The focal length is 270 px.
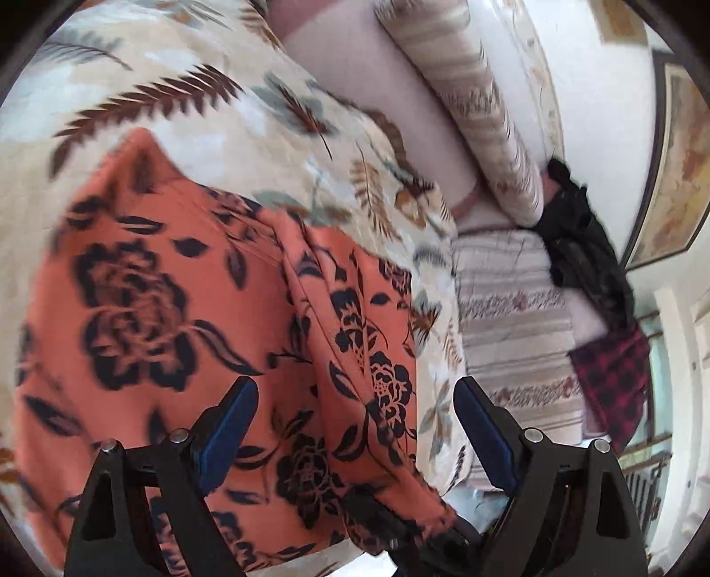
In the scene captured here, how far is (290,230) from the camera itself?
19.4cm

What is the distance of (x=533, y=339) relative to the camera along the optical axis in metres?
0.617

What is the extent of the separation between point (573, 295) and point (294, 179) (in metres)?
0.796

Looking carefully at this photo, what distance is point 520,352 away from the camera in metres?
0.620

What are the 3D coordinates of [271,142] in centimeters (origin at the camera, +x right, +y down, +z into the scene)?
(-7.8, -15.4, 21.6)

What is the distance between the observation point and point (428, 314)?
454mm

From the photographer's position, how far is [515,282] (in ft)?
2.206

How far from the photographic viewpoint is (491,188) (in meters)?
0.671

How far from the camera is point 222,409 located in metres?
0.082

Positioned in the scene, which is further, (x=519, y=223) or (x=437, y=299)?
(x=519, y=223)

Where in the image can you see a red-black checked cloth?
[617, 377]

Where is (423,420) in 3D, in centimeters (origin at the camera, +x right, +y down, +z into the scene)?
(9.8, 16.4, 35.3)

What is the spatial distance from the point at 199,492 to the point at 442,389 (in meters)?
0.439

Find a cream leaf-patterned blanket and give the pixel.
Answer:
(213, 58)

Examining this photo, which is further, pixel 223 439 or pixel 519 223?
pixel 519 223

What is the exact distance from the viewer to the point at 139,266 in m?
0.095

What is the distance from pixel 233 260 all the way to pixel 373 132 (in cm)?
43.5

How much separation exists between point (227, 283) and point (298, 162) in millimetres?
173
